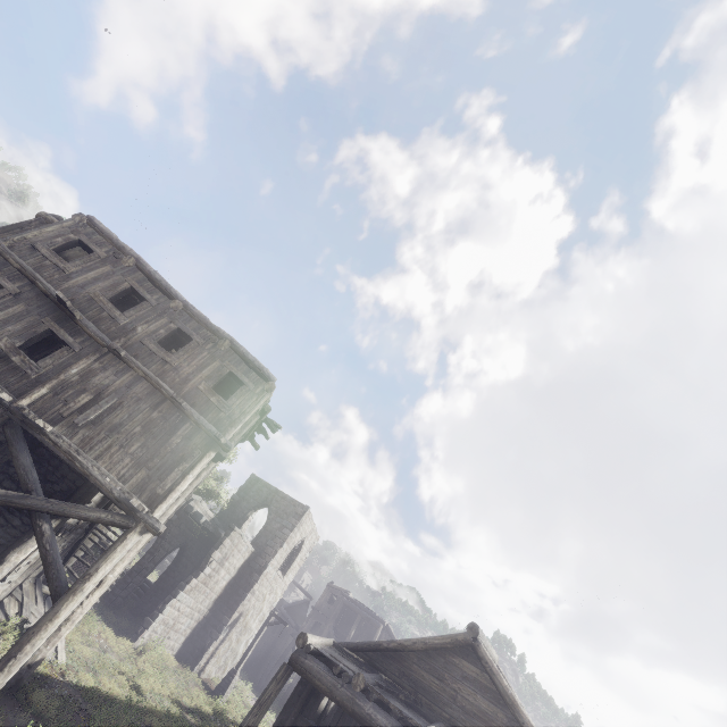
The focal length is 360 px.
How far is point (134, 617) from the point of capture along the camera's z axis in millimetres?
21969

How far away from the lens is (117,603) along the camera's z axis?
20.6 m

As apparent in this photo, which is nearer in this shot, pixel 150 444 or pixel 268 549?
pixel 150 444

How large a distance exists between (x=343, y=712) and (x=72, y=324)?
1521 cm

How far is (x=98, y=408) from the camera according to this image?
10.5 meters

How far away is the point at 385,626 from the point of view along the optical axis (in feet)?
122

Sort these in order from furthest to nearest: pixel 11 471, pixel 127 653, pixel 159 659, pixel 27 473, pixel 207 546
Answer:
pixel 207 546, pixel 159 659, pixel 127 653, pixel 11 471, pixel 27 473

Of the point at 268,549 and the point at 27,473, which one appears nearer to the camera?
the point at 27,473

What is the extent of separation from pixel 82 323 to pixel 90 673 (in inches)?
499

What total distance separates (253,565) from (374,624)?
17.8m

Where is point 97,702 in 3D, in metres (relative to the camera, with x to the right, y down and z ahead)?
(-8.43, 10.73, 11.50)

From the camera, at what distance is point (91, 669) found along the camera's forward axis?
13.5m

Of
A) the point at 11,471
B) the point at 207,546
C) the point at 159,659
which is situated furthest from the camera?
the point at 207,546

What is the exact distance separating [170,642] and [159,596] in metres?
3.54

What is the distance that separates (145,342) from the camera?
39.3ft

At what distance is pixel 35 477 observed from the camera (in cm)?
947

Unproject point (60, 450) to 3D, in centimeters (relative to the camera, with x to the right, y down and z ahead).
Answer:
(-811, 233, 974)

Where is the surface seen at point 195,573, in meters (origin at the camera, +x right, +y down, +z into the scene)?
(-9.70, 12.13, 21.05)

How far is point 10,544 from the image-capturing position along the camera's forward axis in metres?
10.1

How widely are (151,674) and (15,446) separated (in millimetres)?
14674

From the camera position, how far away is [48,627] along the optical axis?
8258 millimetres

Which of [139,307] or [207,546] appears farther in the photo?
[207,546]

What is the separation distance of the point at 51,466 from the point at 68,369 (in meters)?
3.24
